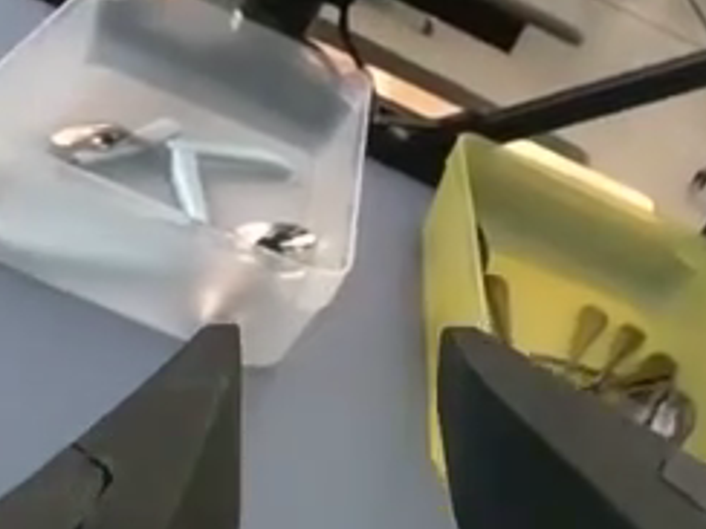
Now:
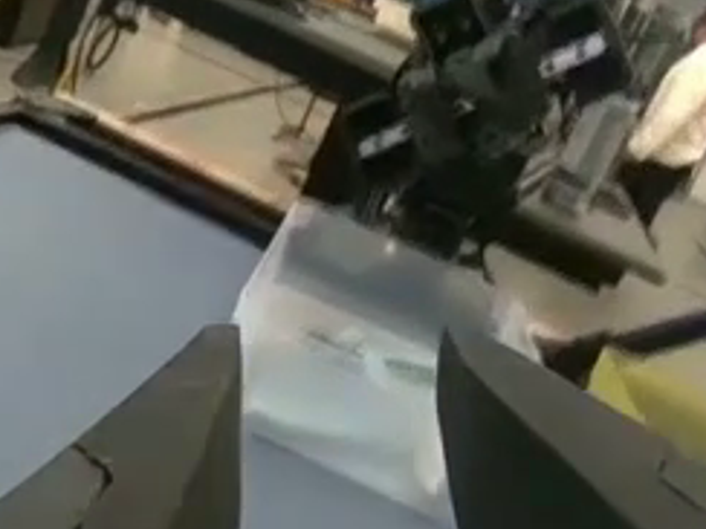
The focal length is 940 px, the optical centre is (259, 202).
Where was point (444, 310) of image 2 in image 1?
[292, 92]
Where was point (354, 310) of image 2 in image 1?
[186, 93]
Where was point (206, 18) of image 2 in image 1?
out of view
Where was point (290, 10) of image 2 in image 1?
out of view
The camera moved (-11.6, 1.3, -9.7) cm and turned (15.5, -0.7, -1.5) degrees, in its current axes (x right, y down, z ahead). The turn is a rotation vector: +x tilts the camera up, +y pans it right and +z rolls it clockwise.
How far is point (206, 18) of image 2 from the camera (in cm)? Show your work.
In image 1: out of view, so can't triangulate
Depth by eye ≈ 116.8 cm
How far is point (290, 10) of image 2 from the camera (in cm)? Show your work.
In image 1: out of view, so can't triangulate
Depth by eye ≈ 120.6 cm
